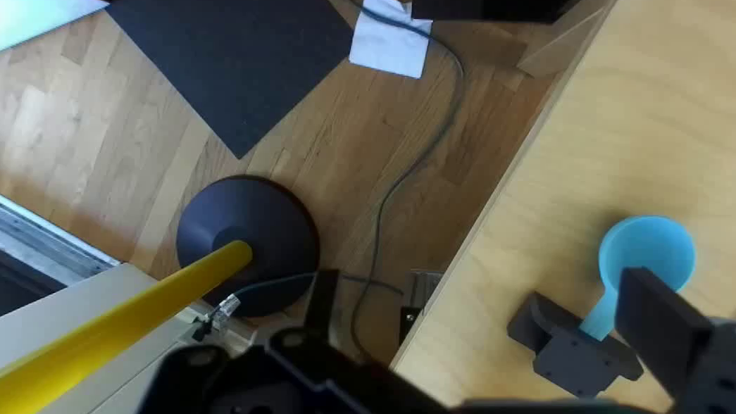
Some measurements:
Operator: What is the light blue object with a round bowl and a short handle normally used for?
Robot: Scooping things
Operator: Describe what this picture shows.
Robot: Looking down past dark gripper parts, the view shows a pale wooden surface with a blue scoop and a black block on it, beside a wooden floor with a cable, a dark mat and a yellow pole on a round black base.
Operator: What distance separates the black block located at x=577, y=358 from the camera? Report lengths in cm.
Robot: 40.0 cm
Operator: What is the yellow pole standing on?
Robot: A round black base
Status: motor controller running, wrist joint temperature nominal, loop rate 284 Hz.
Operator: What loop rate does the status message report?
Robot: The reported loop rate is 284 Hz.
